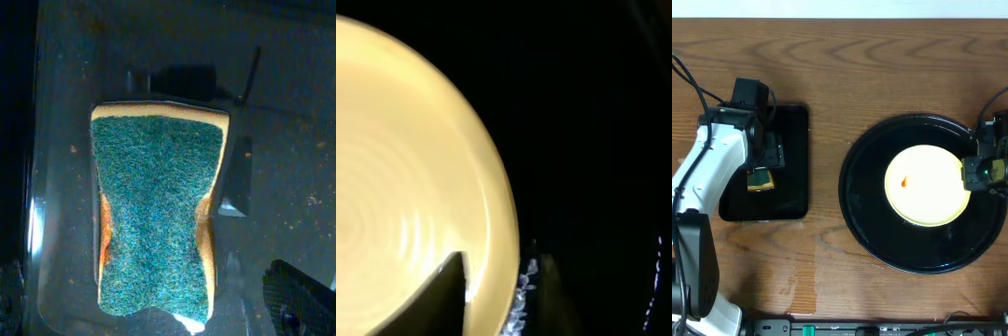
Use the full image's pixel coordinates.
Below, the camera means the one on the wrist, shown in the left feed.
Input: depth from camera for the green-topped sponge at pixel (155, 215)
Tell me briefly.
Output: Estimated at 12.1 centimeters.
Input: So how long's the green-topped sponge at pixel (155, 215)? Tell me briefly.
Output: It's 8.8 centimeters long.
Input: From this photo, how wide is the green-topped sponge at pixel (155, 215)? Tell me briefly.
Output: Roughly 4.5 centimeters.
